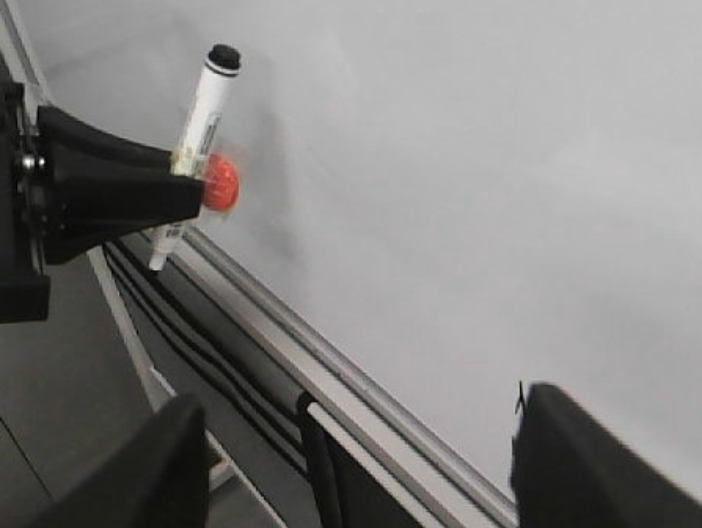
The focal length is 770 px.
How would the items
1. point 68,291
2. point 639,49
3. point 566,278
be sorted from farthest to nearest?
point 68,291
point 566,278
point 639,49

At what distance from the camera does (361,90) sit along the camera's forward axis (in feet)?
1.030

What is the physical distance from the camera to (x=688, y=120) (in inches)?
7.91

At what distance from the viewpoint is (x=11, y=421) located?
43.91 inches

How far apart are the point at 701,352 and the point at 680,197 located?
2.12 inches

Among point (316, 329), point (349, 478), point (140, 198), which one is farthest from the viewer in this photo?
point (349, 478)

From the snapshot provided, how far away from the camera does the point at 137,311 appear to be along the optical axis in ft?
2.911

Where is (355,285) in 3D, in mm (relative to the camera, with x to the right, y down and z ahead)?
(3, 11, 405)

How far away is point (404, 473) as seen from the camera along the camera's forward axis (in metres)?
0.471

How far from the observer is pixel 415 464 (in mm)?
465

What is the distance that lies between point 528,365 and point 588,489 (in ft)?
0.770

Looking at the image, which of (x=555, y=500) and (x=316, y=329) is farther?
(x=316, y=329)

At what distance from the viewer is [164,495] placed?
0.091m

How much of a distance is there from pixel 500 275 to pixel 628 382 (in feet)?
0.201

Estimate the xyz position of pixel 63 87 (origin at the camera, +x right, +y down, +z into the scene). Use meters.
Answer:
(-0.256, -0.158, 0.689)

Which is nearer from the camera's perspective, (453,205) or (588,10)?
(588,10)

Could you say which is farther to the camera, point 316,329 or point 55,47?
point 55,47

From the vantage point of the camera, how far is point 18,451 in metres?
1.149

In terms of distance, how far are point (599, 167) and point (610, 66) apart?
3.4 centimetres

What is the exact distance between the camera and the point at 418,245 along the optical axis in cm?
33.8

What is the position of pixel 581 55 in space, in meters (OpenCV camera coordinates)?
(0.066, -0.060, 0.217)

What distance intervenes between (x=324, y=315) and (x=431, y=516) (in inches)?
5.71

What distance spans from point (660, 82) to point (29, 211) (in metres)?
0.242
